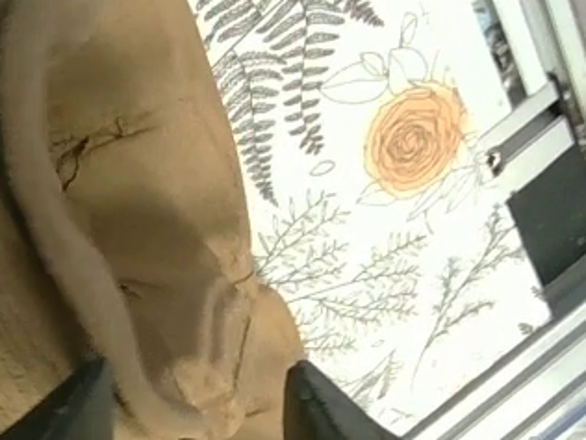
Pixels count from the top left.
farthest of the surface at 466,301 and the surface at 167,64 - the surface at 466,301
the surface at 349,385 z-depth - 12.9 inches
the surface at 583,214 depth estimate - 14.7 inches
viewer distance to the surface at 356,255 - 11.9 inches
the surface at 331,281 vs the surface at 151,112 depth delta - 4.1 inches
